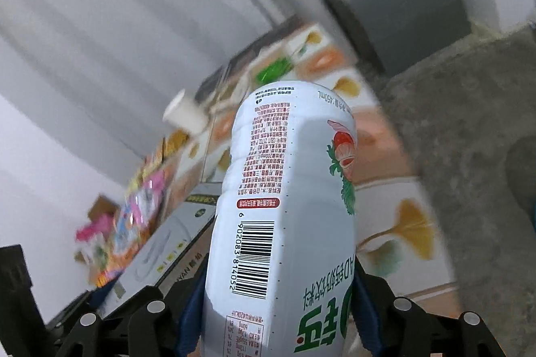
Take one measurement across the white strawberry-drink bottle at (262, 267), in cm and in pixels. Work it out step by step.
Physical size ≈ 5.5 cm
Opposite edges: (208, 260), (353, 280)
Size in pixels = √((353 − 208)² + (280 − 260)²) = 146 px
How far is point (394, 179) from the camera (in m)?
0.188
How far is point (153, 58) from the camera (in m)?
0.967
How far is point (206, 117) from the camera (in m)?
0.488
